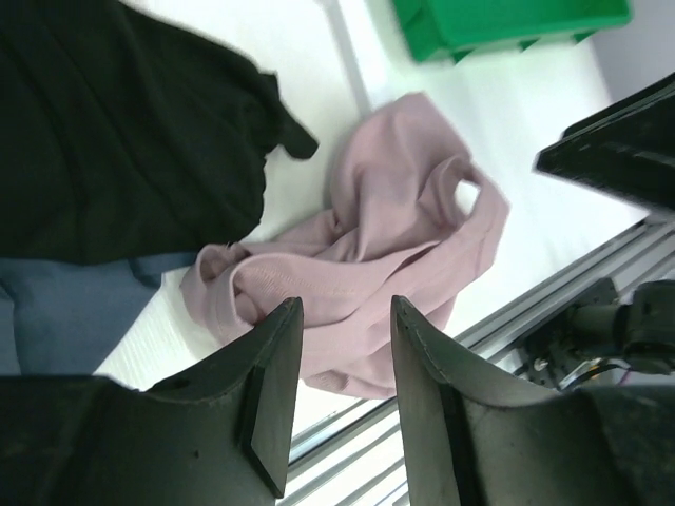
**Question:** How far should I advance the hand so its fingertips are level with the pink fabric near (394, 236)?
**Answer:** Approximately 15.2 centimetres.

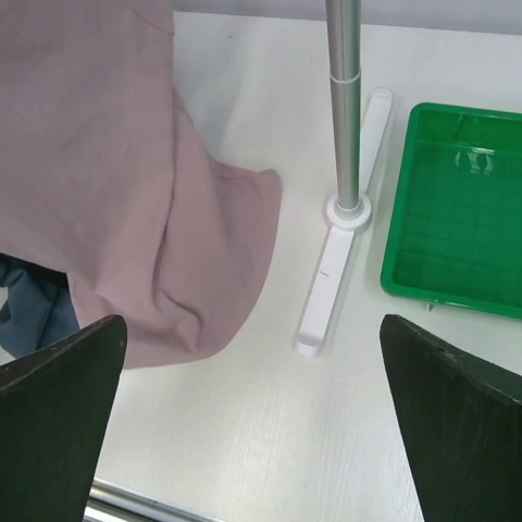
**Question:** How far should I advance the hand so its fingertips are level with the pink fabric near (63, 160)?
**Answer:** Approximately 27.6 centimetres.

